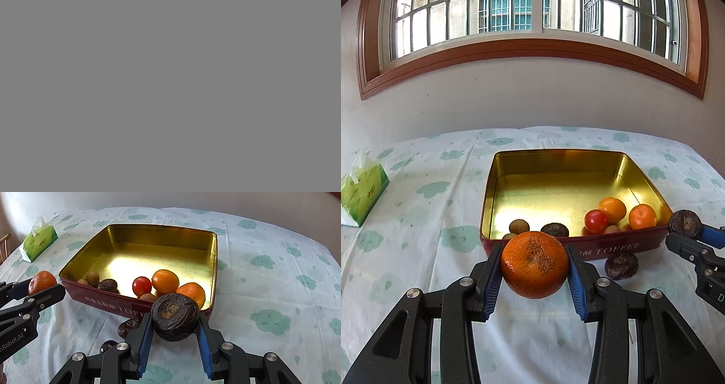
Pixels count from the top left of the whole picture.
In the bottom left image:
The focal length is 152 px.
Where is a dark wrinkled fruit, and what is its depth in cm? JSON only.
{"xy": [174, 317], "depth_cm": 10.5}
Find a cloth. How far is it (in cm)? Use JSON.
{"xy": [273, 284], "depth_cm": 23.9}
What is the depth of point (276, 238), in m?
0.359
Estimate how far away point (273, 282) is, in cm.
24.2
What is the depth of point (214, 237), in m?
0.263
